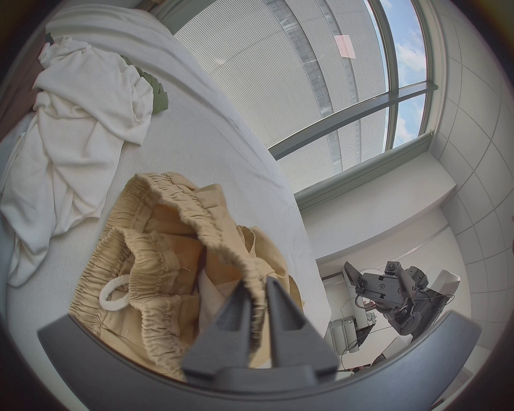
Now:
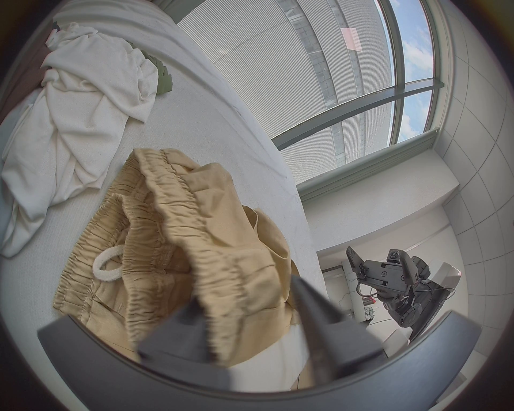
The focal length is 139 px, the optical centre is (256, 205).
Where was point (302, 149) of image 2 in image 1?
[299, 158]
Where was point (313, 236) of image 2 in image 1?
[313, 244]
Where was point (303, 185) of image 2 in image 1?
[301, 194]
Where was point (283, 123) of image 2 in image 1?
[279, 133]
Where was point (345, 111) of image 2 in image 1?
[341, 119]
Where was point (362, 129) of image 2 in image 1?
[357, 135]
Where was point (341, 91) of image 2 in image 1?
[336, 98]
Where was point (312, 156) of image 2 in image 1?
[309, 164]
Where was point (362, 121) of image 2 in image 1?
[357, 127]
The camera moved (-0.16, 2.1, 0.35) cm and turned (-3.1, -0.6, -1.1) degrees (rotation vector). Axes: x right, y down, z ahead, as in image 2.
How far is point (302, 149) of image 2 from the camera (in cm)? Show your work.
In image 1: (299, 158)
Lens distortion: small
Without the rotation = (299, 158) rotated by (3.1, 0.6, 1.1) degrees = (302, 150)
Shift in y = 150 − 149 = 1 px, too small to triangulate
Depth ≈ 141.5 cm
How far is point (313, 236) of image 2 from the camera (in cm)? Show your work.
In image 1: (313, 244)
Lens distortion: small
Without the rotation = (313, 244) rotated by (3.1, 0.6, 1.1) degrees = (313, 237)
Shift in y = 237 − 236 = 1 px, too small to triangulate
Depth ≈ 184.9 cm
